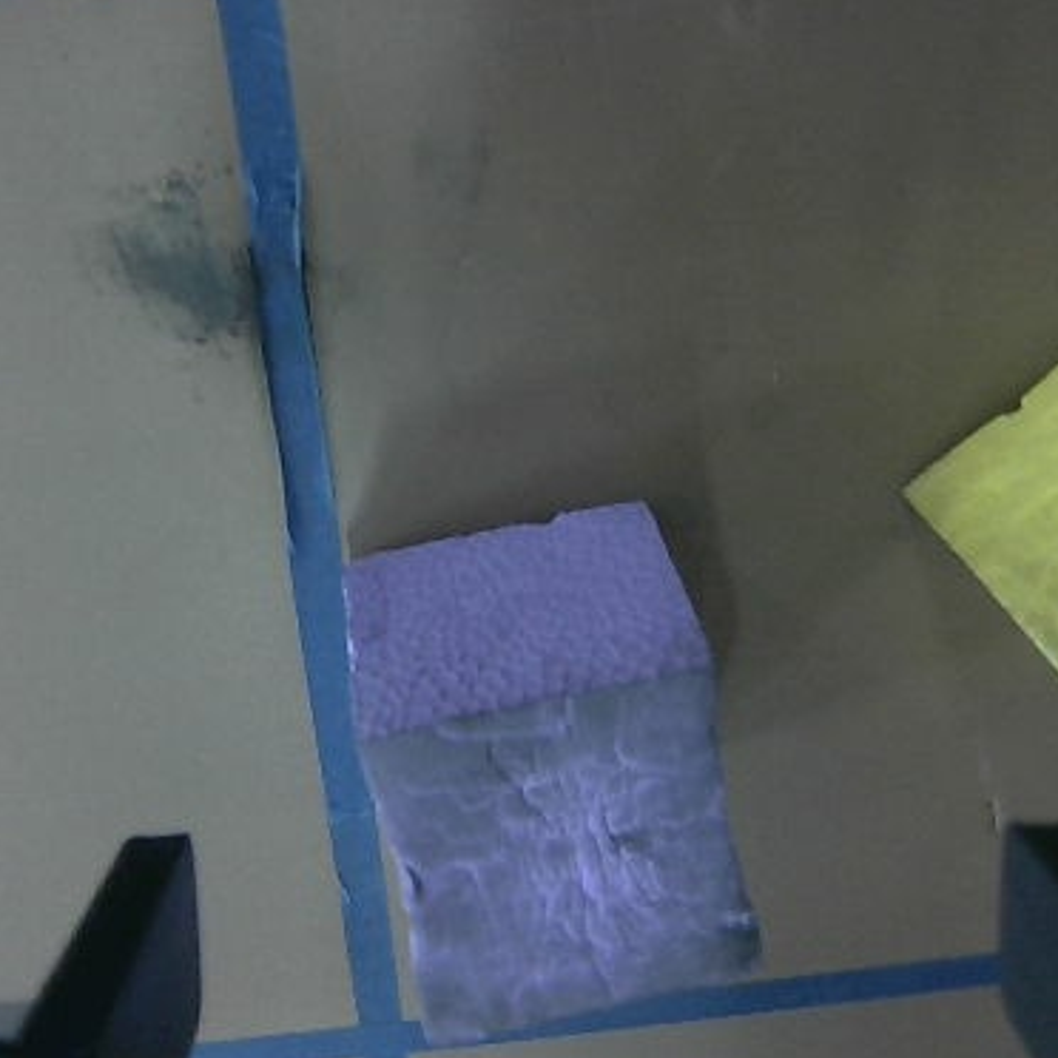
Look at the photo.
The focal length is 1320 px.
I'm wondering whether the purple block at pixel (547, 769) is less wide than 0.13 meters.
yes
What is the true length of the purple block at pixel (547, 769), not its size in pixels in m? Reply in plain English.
In real life, the purple block at pixel (547, 769) is about 0.084 meters long.
